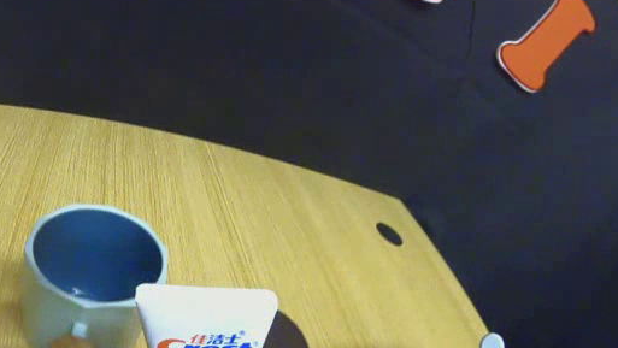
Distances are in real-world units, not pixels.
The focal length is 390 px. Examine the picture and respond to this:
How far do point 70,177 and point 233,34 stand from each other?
297mm

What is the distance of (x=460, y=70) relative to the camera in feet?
2.047

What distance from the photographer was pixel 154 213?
379 mm

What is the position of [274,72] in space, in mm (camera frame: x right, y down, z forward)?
(-40, -166, 540)

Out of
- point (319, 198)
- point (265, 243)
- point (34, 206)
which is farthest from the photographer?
point (319, 198)

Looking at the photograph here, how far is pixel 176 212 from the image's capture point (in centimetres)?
39.8

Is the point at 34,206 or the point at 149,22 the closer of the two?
the point at 34,206

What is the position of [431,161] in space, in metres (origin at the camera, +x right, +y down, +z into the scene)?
(0.244, -0.038, 0.740)

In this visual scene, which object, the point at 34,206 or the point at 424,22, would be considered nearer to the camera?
the point at 34,206

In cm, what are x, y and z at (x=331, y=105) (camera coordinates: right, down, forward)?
(4.1, -12.4, 60.8)

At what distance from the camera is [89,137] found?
45.2cm

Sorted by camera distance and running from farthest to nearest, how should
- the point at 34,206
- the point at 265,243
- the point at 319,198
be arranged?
1. the point at 319,198
2. the point at 265,243
3. the point at 34,206

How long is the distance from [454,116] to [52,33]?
651 millimetres

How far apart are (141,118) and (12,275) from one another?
0.356m

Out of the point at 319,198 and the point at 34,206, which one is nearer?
the point at 34,206

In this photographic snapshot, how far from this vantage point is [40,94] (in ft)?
1.452

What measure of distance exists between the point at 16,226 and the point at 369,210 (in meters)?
0.551

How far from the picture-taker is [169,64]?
48.5 cm

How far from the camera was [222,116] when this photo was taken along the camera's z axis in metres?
0.564

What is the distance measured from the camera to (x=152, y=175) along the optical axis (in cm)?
44.0

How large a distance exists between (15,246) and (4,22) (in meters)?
0.361

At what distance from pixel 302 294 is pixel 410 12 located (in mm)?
492

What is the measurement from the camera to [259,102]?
1.858 ft
